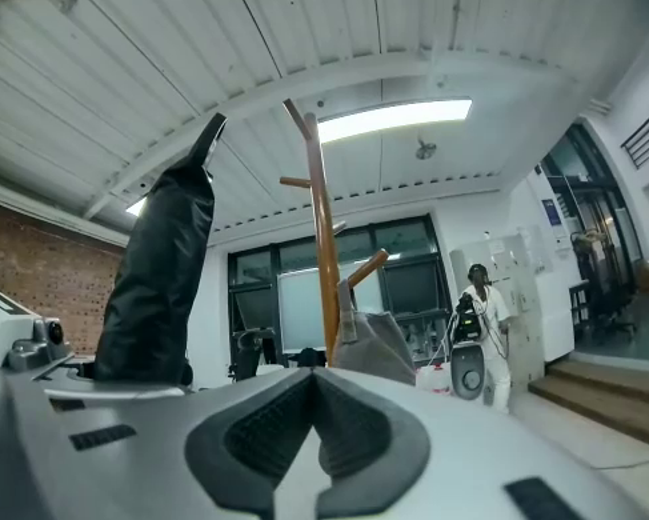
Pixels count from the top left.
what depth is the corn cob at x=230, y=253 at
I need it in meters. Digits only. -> not in the image
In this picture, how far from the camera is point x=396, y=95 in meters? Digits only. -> 1.30
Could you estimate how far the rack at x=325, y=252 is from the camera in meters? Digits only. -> 0.29
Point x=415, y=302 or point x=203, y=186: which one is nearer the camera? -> point x=203, y=186
